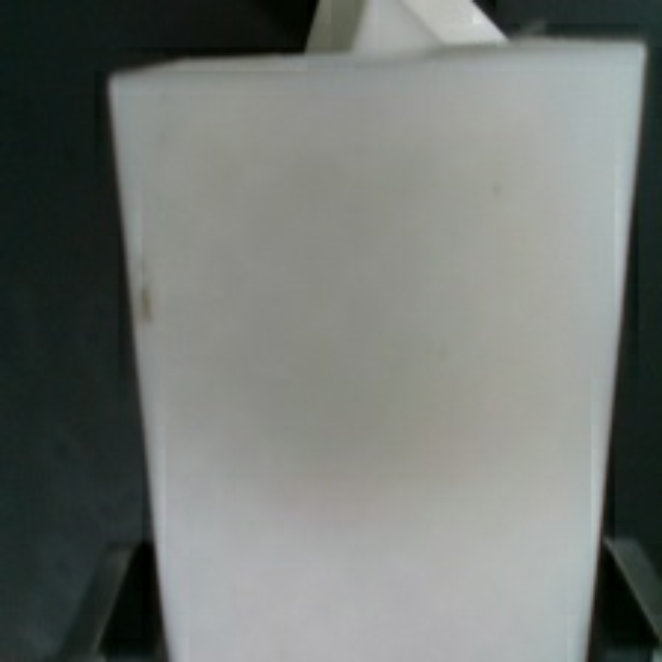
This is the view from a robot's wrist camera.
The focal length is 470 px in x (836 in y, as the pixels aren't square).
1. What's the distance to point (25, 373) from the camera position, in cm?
22.3 cm.
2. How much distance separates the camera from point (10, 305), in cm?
21.7 cm.
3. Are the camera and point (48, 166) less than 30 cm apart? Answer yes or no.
Yes.
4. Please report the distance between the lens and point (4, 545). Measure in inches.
9.4 in.
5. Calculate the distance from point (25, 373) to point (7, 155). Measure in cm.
5.8 cm.
